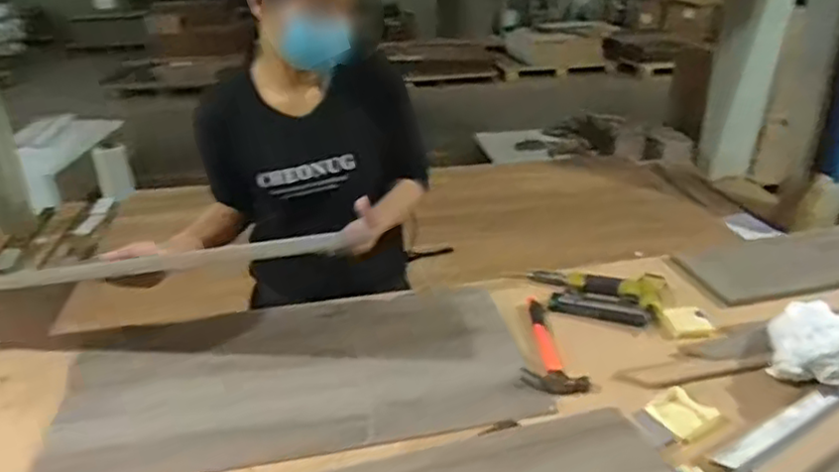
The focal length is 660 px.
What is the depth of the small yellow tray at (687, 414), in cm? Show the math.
Edge pixels: (660, 393), (706, 433)
Physical size ≈ 8.8 cm
Apparent size = sqrt((706 - 660)^2 + (433 - 393)^2) = 61 px
Depth = focal length * physical size / apparent size = 660 * 8.8 / 61 = 95.2 cm
